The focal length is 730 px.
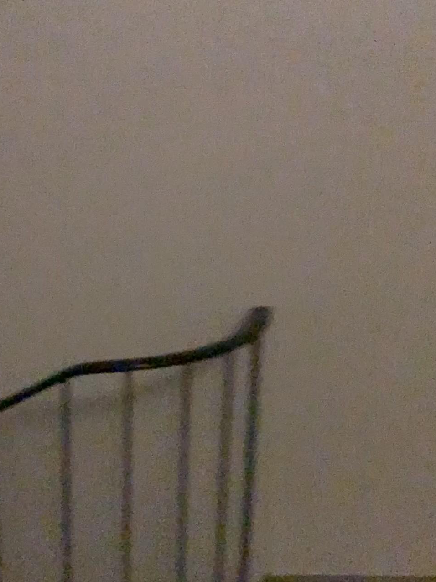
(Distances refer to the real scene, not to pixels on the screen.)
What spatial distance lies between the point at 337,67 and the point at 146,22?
0.48 metres

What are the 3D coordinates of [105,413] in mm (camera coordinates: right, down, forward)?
(-317, 344, 2033)

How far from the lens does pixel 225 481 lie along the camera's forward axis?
212cm

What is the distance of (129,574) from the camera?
2.17m

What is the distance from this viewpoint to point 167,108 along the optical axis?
183 centimetres

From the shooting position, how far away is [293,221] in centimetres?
192

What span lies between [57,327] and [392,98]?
3.44 feet

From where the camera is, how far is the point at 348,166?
190cm

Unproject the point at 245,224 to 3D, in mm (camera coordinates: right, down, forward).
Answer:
(71, -172, 1920)

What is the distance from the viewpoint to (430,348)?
2.05m

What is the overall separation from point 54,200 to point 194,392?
65 cm

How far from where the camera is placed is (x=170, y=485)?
211 centimetres

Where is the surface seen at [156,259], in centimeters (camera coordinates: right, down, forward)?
(-16, -8, 193)

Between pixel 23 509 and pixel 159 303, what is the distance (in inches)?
29.6

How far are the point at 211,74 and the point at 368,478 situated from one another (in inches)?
48.0

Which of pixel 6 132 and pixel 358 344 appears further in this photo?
pixel 358 344

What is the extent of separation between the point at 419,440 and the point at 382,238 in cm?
61

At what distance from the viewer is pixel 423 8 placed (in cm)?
181

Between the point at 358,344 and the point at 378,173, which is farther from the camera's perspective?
the point at 358,344

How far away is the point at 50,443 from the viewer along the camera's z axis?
2.05m
